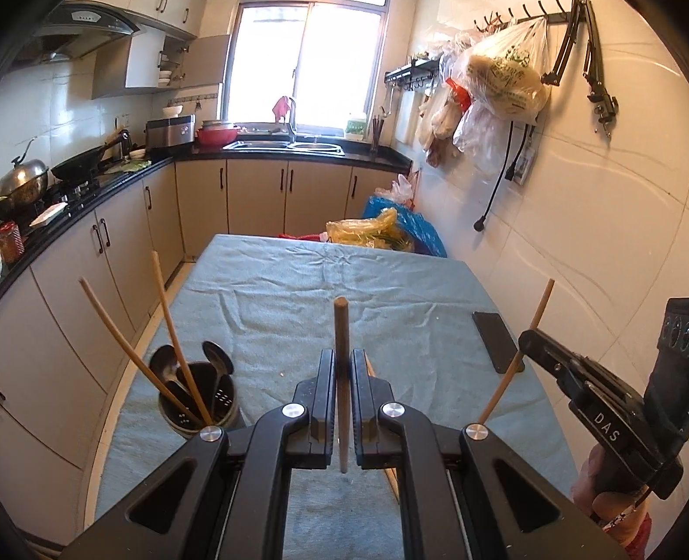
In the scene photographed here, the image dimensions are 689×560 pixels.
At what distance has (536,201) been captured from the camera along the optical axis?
55.1 cm

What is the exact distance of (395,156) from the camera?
1706mm

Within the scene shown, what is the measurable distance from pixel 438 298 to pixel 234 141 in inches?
70.16

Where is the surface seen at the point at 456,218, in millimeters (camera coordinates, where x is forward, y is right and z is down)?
(967, 439, -245)

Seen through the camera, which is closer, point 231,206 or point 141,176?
point 141,176

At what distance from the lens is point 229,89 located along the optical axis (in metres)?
1.548

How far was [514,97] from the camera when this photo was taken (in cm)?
44.4

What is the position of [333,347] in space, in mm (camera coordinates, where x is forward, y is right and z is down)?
(410, -17, 105)

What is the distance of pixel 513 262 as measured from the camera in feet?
2.131

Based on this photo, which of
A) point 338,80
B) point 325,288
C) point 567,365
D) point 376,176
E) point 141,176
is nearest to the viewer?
point 567,365

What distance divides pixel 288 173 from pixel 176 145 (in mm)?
726

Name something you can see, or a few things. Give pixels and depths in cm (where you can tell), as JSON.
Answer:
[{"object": "shiny black phone", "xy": [496, 340], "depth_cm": 47.5}, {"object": "wall tiles", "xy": [608, 214]}, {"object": "chopsticks", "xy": [341, 379]}, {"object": "desk", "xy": [267, 301], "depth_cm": 47.6}]

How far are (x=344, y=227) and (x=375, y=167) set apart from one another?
0.664m

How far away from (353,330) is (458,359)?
0.197 metres

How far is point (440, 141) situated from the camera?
979 mm

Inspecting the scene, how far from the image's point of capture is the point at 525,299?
0.594m

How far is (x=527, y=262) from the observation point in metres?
0.592
